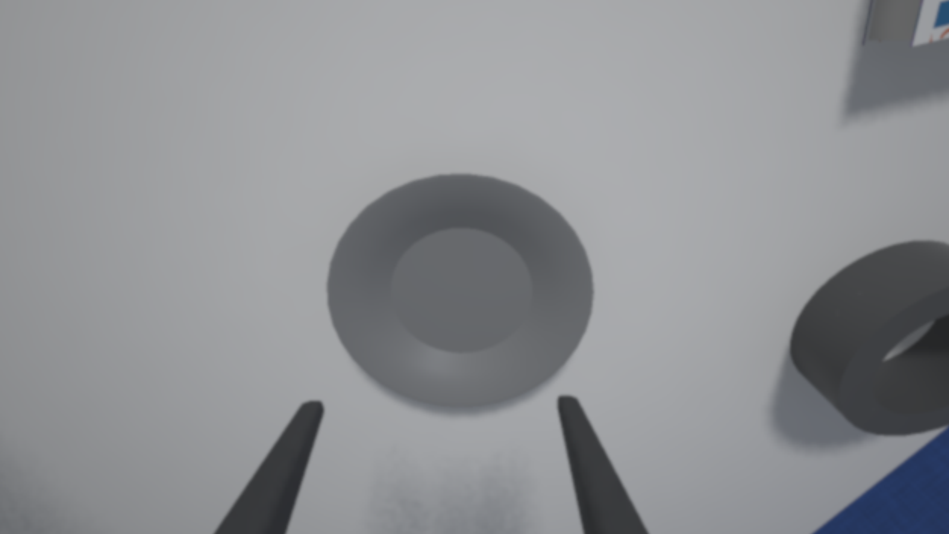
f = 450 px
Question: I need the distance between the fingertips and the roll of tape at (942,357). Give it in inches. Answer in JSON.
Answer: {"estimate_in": 13.7}

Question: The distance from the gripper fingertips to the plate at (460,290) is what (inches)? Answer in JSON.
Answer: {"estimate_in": 5.5}

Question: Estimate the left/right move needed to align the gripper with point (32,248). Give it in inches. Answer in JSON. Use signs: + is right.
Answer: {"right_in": -9.4}

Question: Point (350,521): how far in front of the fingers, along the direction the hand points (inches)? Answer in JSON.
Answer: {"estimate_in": 5.1}

